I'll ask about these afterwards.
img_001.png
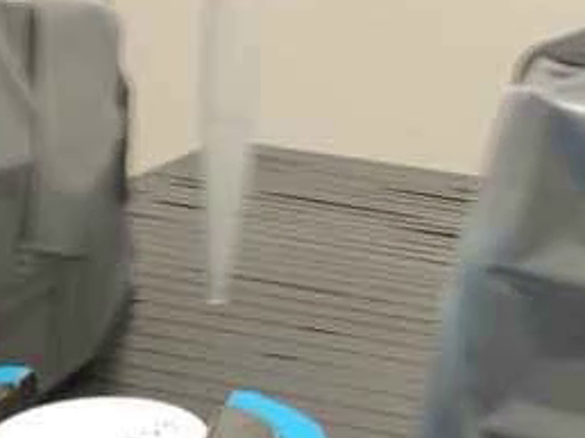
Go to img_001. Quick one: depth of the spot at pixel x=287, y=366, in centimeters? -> 33.8
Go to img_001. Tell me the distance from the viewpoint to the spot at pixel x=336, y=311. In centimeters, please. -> 39.9
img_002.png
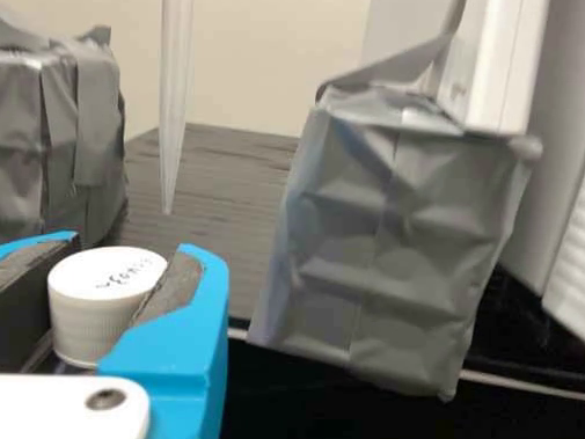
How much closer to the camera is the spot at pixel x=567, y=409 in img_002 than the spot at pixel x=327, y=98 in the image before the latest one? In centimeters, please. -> 58.0
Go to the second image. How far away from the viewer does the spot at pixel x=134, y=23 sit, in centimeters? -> 79.5
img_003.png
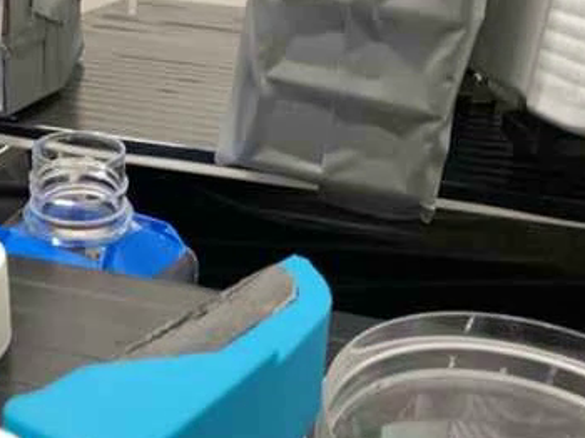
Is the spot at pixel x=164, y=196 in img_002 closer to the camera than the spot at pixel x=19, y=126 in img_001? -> yes
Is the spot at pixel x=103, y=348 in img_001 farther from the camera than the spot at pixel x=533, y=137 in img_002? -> yes
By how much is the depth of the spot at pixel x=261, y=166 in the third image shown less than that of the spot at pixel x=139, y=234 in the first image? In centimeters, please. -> 16.8
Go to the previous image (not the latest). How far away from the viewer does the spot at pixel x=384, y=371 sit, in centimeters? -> 22.5
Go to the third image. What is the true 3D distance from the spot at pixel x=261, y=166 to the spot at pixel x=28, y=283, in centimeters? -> 12.9
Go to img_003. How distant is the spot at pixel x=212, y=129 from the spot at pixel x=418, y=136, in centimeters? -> 11.8
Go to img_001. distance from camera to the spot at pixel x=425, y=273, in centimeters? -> 46.4
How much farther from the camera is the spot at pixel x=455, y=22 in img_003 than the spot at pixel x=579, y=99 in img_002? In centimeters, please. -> 7.2
